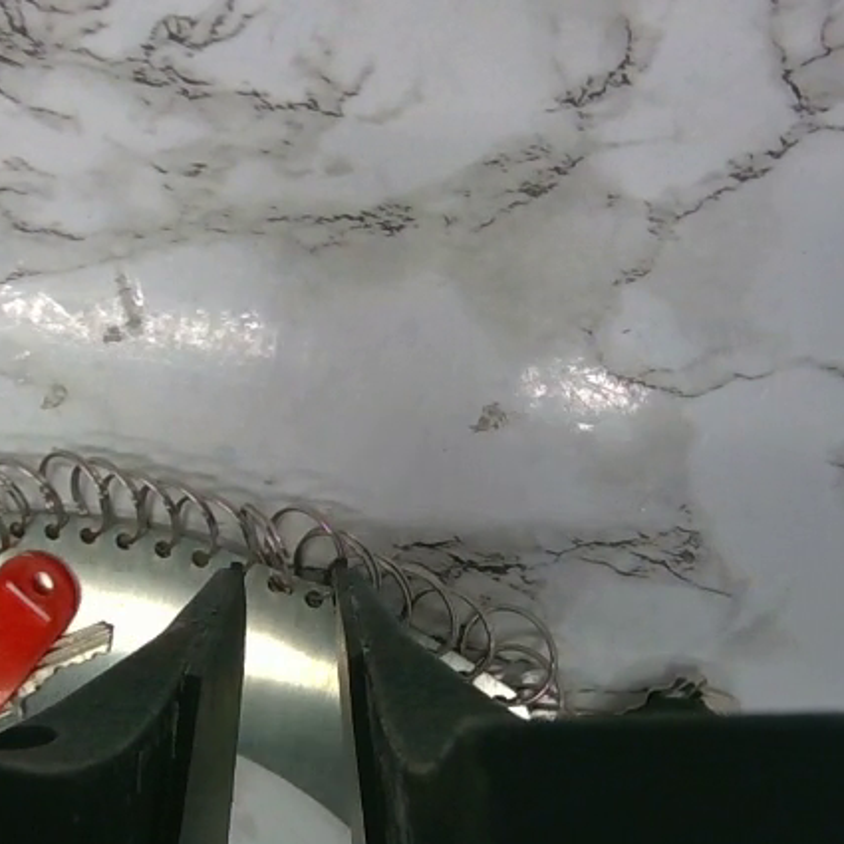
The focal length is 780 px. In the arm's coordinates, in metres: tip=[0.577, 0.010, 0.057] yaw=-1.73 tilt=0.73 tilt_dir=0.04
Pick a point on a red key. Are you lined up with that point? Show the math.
Red key: pixel (26, 606)
Where the gripper would land if it went straight down: (319, 543)
Offset right in the picture ≈ -0.073 m
Offset up in the picture ≈ -0.018 m
Picture right, in the arm's axes = (cos(yaw), sin(yaw)) = (cos(-1.73), sin(-1.73)) = (-0.159, -0.987)
Picture up, in the arm's axes = (-sin(yaw), cos(yaw)) = (0.987, -0.159)
Move = offset right · picture right + offset up · picture up = -0.073 · (-0.159, -0.987) + (-0.018) · (0.987, -0.159) = (-0.006, 0.075) m
New position = tip + move = (0.577, 0.010) + (-0.006, 0.075) = (0.571, 0.085) m
Distance to move = √((-0.006)² + 0.075²) = 0.075 m
Lined up (within 0.02 m)? 0.075 ≥ 0.02, so no
